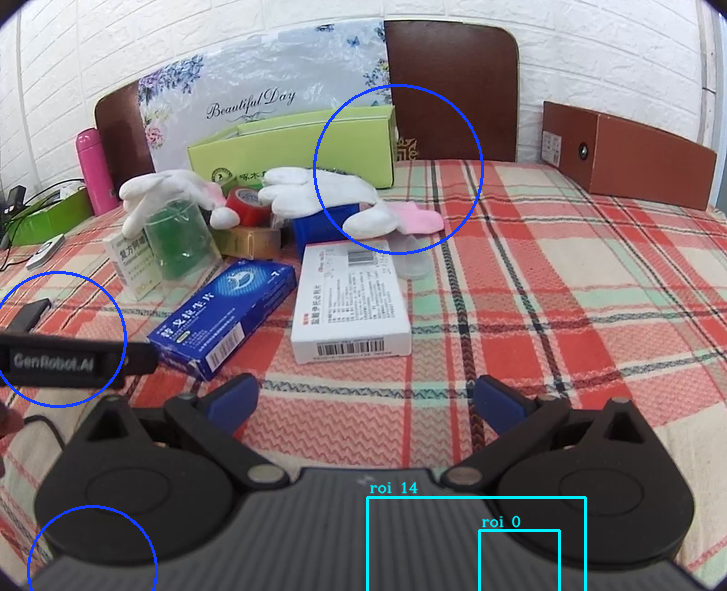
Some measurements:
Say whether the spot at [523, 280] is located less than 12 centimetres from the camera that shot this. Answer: no
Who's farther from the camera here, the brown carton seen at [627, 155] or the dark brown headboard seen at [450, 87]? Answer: the dark brown headboard
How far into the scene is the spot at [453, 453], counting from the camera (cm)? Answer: 13.7 centimetres
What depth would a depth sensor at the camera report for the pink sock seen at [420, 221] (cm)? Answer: 30.0 centimetres
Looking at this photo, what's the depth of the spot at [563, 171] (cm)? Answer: 42.4 centimetres
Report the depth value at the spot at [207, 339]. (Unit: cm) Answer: 18.4 centimetres
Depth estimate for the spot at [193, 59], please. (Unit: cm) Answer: 43.7 centimetres
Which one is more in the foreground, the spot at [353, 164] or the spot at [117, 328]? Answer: the spot at [117, 328]
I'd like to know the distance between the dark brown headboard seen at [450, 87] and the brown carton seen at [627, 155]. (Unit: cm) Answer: 28.7 centimetres
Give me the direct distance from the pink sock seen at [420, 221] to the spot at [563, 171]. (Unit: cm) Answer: 30.3 centimetres
